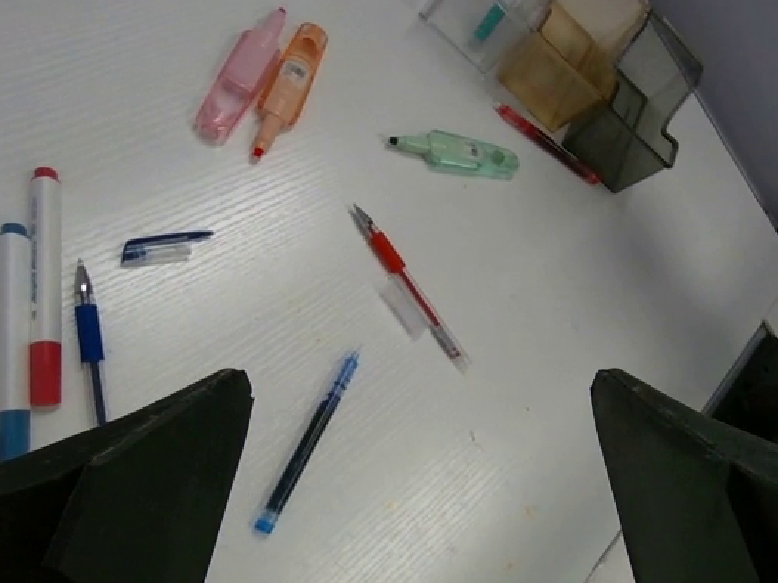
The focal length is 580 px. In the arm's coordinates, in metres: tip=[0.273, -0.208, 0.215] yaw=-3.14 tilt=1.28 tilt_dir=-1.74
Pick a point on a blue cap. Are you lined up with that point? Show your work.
Blue cap: at (14, 434)
Going straight down, the gripper lands at: (247, 457)
Gap right in the image ≈ -0.108 m
Gap up in the image ≈ 0.003 m
Image right, in the arm's axes = (cos(yaw), sin(yaw)) = (cos(-3.14), sin(-3.14)) = (-1.000, -0.002)
Image up, in the arm's axes = (-sin(yaw), cos(yaw)) = (0.002, -1.000)
Move = gap right × image right + gap up × image up = -0.108 × (-1.000, -0.002) + 0.003 × (0.002, -1.000) = (0.108, -0.003) m
Target = tip + move = (0.273, -0.208) + (0.108, -0.003) = (0.381, -0.211) m
Distance to move = √(0.108² + (-0.003)²) = 0.108 m
Lined up (within 0.02 m)? 0.108 ≥ 0.02, so no
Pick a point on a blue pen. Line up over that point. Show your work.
Blue pen: at (282, 492)
Going straight down, the gripper lands at: (247, 457)
Gap right in the image ≈ 0.020 m
Gap up in the image ≈ -0.018 m
Image right, in the arm's axes = (cos(yaw), sin(yaw)) = (cos(-3.14), sin(-3.14)) = (-1.000, -0.002)
Image up, in the arm's axes = (-sin(yaw), cos(yaw)) = (0.002, -1.000)
Move = gap right × image right + gap up × image up = 0.020 × (-1.000, -0.002) + (-0.018) × (0.002, -1.000) = (-0.020, 0.018) m
Target = tip + move = (0.273, -0.208) + (-0.020, 0.018) = (0.253, -0.190) m
Distance to move = √((-0.020)² + 0.018²) = 0.027 m
Lined up before moving (within 0.02 m)? 0.027 ≥ 0.02, so no
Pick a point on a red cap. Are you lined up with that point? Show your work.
Red cap: at (46, 352)
Going straight down, the gripper lands at: (247, 457)
Gap right in the image ≈ -0.103 m
Gap up in the image ≈ 0.043 m
Image right, in the arm's axes = (cos(yaw), sin(yaw)) = (cos(-3.14), sin(-3.14)) = (-1.000, -0.002)
Image up, in the arm's axes = (-sin(yaw), cos(yaw)) = (0.002, -1.000)
Move = gap right × image right + gap up × image up = -0.103 × (-1.000, -0.002) + 0.043 × (0.002, -1.000) = (0.103, -0.043) m
Target = tip + move = (0.273, -0.208) + (0.103, -0.043) = (0.376, -0.251) m
Distance to move = √(0.103² + (-0.043)²) = 0.112 m
Lined up (within 0.02 m)? 0.112 ≥ 0.02, so no
